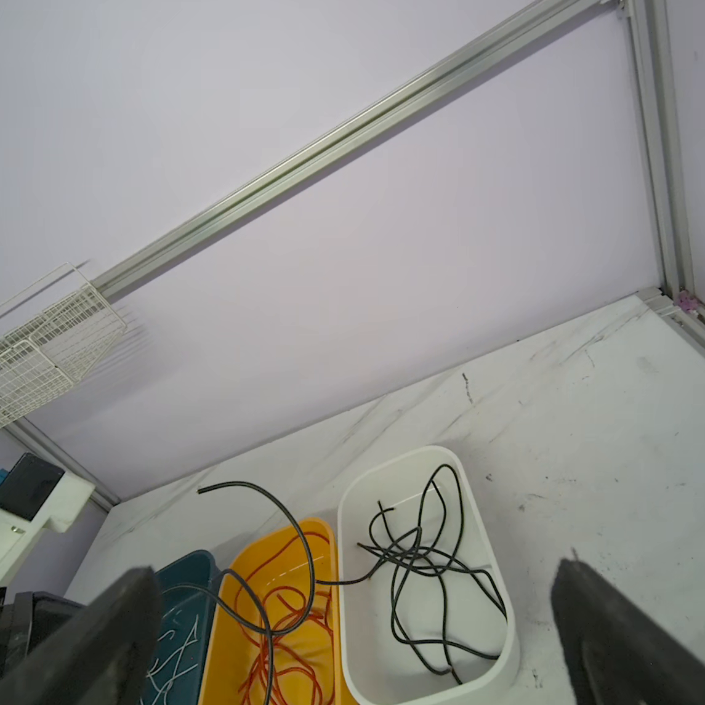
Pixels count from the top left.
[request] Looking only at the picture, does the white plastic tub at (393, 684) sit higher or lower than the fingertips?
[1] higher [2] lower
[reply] [2] lower
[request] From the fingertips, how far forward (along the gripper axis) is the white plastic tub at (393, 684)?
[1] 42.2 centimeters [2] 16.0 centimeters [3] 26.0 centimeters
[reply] [2] 16.0 centimeters
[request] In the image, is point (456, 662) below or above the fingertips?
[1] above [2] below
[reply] [2] below
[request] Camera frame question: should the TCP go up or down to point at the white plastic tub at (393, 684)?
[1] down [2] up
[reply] [1] down
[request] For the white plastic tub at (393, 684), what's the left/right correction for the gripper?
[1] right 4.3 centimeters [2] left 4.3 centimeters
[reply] [1] right 4.3 centimeters
